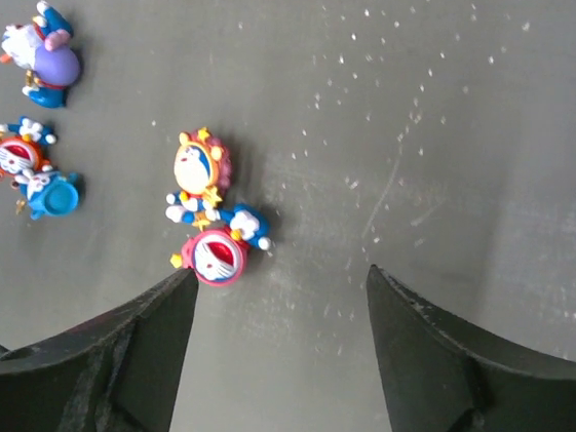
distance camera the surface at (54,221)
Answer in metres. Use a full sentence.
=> Seen from the camera, the surface at (54,221) lies at a depth of 0.290 m.
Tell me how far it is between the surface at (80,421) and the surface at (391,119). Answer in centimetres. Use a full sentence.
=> The actual distance between the surface at (80,421) and the surface at (391,119) is close to 16.3 cm.
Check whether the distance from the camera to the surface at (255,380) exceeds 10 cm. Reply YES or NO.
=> YES
